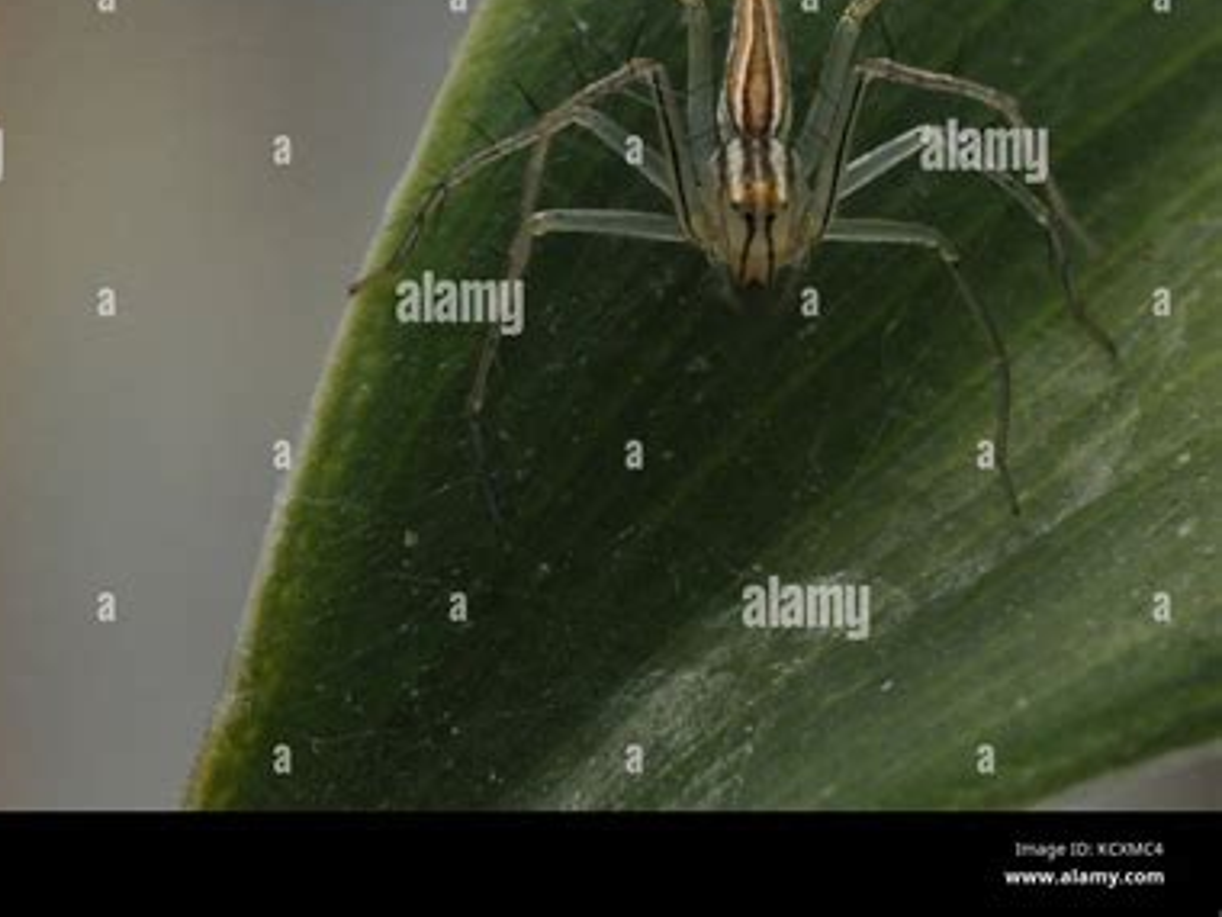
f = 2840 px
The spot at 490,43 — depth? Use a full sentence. The spot at 490,43 is at a depth of 7.6 cm.
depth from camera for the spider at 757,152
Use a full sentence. In this image, the depth of the spider at 757,152 is roughly 7.9 cm.
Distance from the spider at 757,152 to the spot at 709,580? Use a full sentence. The 3D distance between the spot at 709,580 and the spider at 757,152 comes to 1.2 cm.
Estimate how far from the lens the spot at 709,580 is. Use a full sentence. The picture puts the spot at 709,580 at a depth of 7.7 cm.
